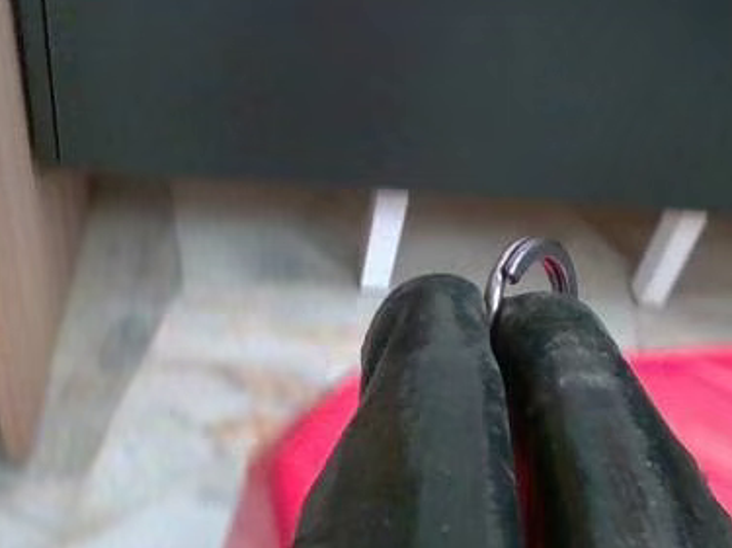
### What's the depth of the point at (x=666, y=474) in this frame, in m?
It's about 0.061 meters away.

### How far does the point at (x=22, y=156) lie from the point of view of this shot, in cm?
Maybe 67.6 centimeters.

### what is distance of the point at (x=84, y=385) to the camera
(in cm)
81.5 centimeters from the camera.

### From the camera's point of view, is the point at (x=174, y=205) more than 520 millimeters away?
yes

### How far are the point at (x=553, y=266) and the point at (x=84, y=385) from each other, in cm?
My estimate is 75.4 centimeters.

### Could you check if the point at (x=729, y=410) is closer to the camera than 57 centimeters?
yes

